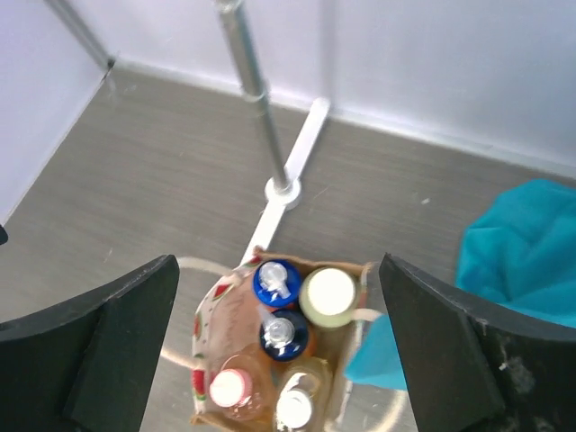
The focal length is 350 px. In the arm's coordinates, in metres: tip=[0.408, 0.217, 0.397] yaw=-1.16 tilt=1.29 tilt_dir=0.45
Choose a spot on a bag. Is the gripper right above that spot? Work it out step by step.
Bag: pixel (219, 317)
Where the gripper would land: (321, 339)
Gap right in the picture ≈ -0.114 m
Gap up in the picture ≈ 0.019 m
Picture right, in the arm's axes = (cos(yaw), sin(yaw)) = (cos(-1.16), sin(-1.16)) = (0.399, -0.917)
Picture up, in the arm's axes = (-sin(yaw), cos(yaw)) = (0.917, 0.399)
Move = gap right × picture right + gap up × picture up = -0.114 × (0.399, -0.917) + 0.019 × (0.917, 0.399) = (-0.028, 0.112) m
Target = tip + move = (0.408, 0.217) + (-0.028, 0.112) = (0.380, 0.329) m
Length of the move = √((-0.028)² + 0.112²) = 0.115 m
Lined up (within 0.02 m)? 0.115 ≥ 0.02, so no
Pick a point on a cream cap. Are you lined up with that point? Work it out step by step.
Cream cap: pixel (328, 296)
Where the gripper would land: (321, 339)
Gap right in the picture ≈ 0.014 m
Gap up in the picture ≈ 0.032 m
Picture right, in the arm's axes = (cos(yaw), sin(yaw)) = (cos(-1.16), sin(-1.16)) = (0.399, -0.917)
Picture up, in the arm's axes = (-sin(yaw), cos(yaw)) = (0.917, 0.399)
Move = gap right × picture right + gap up × picture up = 0.014 × (0.399, -0.917) + 0.032 × (0.917, 0.399) = (0.035, 0.000) m
Target = tip + move = (0.408, 0.217) + (0.035, 0.000) = (0.443, 0.217) m
Length of the move = √(0.035² + 0.000²) = 0.035 m
Lined up (within 0.02 m)? 0.035 ≥ 0.02, so no
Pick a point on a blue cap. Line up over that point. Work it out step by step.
Blue cap: pixel (276, 282)
Where the gripper would land: (321, 339)
Gap right in the picture ≈ -0.038 m
Gap up in the picture ≈ 0.047 m
Picture right, in the arm's axes = (cos(yaw), sin(yaw)) = (cos(-1.16), sin(-1.16)) = (0.399, -0.917)
Picture up, in the arm's axes = (-sin(yaw), cos(yaw)) = (0.917, 0.399)
Move = gap right × picture right + gap up × picture up = -0.038 × (0.399, -0.917) + 0.047 × (0.917, 0.399) = (0.028, 0.054) m
Target = tip + move = (0.408, 0.217) + (0.028, 0.054) = (0.436, 0.271) m
Length of the move = √(0.028² + 0.054²) = 0.061 m
Lined up to begin with (within 0.02 m)? 0.061 ≥ 0.02, so no
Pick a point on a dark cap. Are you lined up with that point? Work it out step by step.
Dark cap: pixel (284, 333)
Where the gripper would land: (321, 339)
Gap right in the picture ≈ -0.029 m
Gap up in the picture ≈ -0.006 m
Picture right, in the arm's axes = (cos(yaw), sin(yaw)) = (cos(-1.16), sin(-1.16)) = (0.399, -0.917)
Picture up, in the arm's axes = (-sin(yaw), cos(yaw)) = (0.917, 0.399)
Move = gap right × picture right + gap up × picture up = -0.029 × (0.399, -0.917) + (-0.006) × (0.917, 0.399) = (-0.017, 0.024) m
Target = tip + move = (0.408, 0.217) + (-0.017, 0.024) = (0.391, 0.241) m
Length of the move = √((-0.017)² + 0.024²) = 0.029 m
Lined up (within 0.02 m)? 0.029 ≥ 0.02, so no
